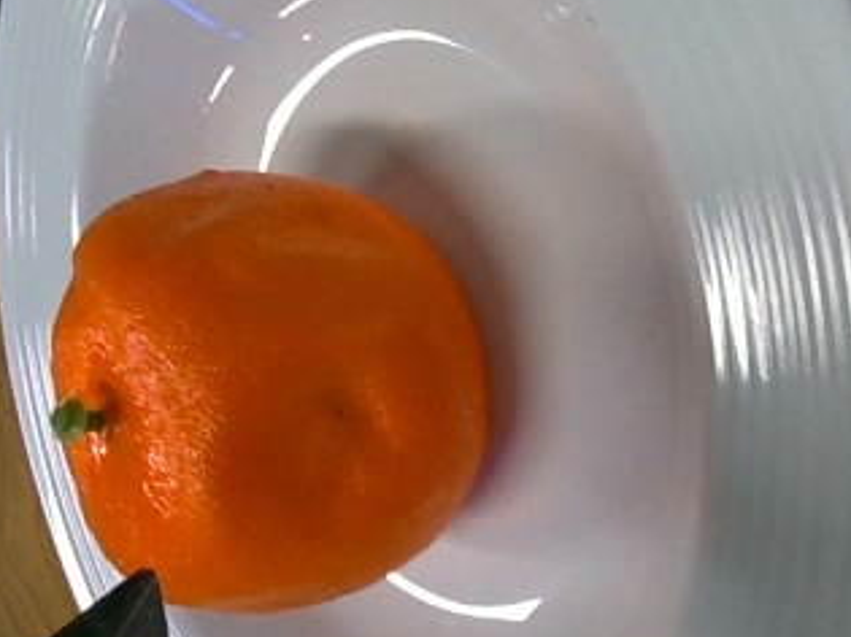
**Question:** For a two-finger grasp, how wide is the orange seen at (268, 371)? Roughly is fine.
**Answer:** My estimate is 0.07 meters.

